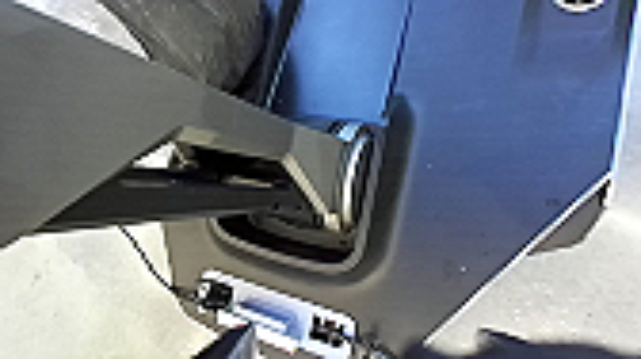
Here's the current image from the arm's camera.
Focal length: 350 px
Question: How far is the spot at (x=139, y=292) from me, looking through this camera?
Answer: 91.7cm

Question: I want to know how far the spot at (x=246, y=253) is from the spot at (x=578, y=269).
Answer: 52.8cm

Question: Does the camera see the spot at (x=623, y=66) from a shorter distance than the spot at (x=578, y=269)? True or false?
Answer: True

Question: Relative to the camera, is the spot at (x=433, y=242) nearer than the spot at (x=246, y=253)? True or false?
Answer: True

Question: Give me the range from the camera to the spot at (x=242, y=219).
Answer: 48.3cm

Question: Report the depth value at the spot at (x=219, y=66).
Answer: 42.5cm

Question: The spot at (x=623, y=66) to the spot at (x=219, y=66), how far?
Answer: 42.0cm

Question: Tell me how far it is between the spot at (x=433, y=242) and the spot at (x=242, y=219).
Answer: 25.7cm

